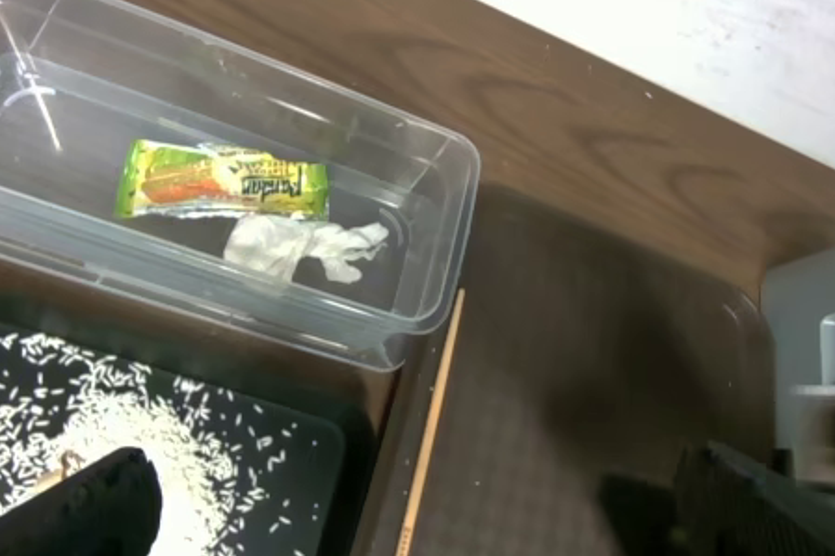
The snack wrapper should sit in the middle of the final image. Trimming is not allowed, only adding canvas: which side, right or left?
left
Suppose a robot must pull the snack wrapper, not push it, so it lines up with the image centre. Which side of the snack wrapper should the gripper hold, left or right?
right
